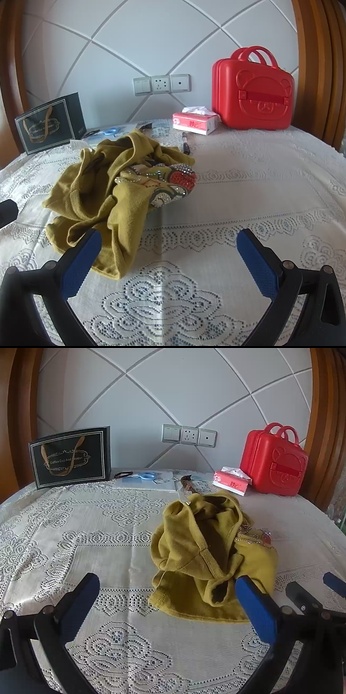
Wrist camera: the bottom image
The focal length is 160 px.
I want to know how far the black gift bag at (70, 457) is from the camera. Measure in metres. Reply in plain English. -> The distance from the camera to the black gift bag at (70, 457) is 0.406 m.
Nearer to camera: the spot at (152, 441), or the spot at (294, 569)? Reply in plain English. -> Of the spot at (152, 441) and the spot at (294, 569), the camera is closer to the spot at (294, 569).
Seen from the camera, which is farther off, the spot at (149, 572) or the spot at (200, 629)? Reply in plain English. -> From the camera's viewpoint, the farther of the spot at (149, 572) and the spot at (200, 629) is the spot at (149, 572).
